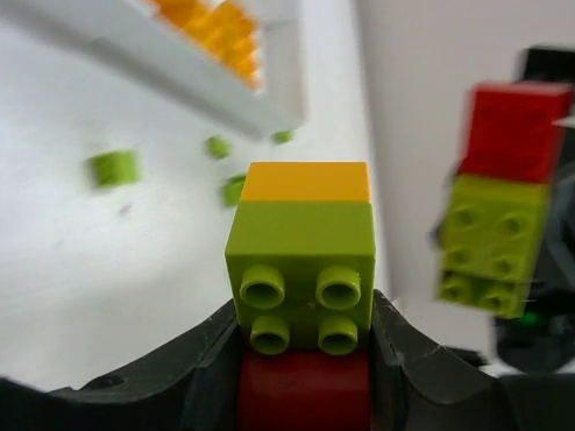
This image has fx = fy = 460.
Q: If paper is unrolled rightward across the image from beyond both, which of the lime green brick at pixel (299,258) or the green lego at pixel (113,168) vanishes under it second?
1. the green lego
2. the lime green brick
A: 2
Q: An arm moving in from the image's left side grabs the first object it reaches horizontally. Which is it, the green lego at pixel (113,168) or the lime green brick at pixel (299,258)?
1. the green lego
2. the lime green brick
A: 1
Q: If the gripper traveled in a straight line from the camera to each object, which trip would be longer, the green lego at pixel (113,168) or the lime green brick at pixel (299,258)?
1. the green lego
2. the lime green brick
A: 1
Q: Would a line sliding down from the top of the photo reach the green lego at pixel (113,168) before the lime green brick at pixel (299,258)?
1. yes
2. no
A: 1
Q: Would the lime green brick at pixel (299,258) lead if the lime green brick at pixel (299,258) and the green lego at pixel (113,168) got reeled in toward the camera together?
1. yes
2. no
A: 1
